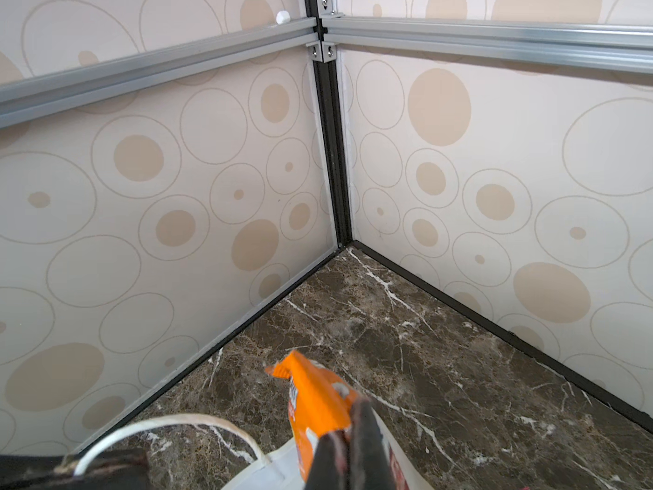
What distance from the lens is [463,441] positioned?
426mm

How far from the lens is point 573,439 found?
15.98 inches

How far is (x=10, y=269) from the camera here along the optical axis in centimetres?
39.8

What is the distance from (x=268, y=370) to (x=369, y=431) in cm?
50.5

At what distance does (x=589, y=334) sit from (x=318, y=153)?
551mm

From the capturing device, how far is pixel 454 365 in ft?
1.648

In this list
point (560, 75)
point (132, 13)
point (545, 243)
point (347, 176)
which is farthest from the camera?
point (347, 176)

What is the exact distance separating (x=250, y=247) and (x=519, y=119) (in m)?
0.490

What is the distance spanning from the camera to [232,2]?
43.5cm

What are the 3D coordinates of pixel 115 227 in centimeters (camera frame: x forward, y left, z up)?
(45.3, 28.7, 2.4)

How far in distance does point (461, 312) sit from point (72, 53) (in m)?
0.662

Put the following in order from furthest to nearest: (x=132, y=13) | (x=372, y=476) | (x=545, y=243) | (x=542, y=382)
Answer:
1. (x=542, y=382)
2. (x=545, y=243)
3. (x=132, y=13)
4. (x=372, y=476)

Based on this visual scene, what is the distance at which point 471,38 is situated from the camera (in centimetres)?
34.5

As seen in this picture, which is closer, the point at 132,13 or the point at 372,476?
the point at 372,476

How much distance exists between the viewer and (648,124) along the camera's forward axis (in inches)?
11.29

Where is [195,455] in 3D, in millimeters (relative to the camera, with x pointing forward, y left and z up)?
(471, 185, -281)

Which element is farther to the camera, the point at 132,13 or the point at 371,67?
the point at 371,67

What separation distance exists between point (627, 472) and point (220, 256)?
66.1 centimetres

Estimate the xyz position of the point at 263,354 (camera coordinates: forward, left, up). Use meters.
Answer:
(0.568, 0.108, -0.181)

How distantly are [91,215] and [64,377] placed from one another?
0.239 m

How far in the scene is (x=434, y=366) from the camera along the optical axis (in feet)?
1.660

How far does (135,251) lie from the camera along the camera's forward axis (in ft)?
1.588

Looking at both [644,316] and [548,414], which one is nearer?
[644,316]
